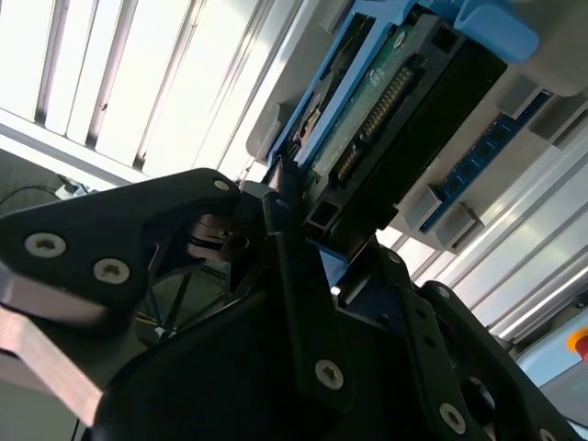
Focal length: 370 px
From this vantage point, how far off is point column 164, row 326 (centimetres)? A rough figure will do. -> 113 centimetres
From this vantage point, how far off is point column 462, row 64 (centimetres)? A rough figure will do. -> 9 centimetres
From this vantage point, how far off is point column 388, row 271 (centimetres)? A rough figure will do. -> 11 centimetres
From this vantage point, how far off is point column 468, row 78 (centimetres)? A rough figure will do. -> 9 centimetres
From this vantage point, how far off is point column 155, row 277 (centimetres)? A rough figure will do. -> 10 centimetres
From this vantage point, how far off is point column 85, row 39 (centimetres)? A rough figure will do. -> 26 centimetres
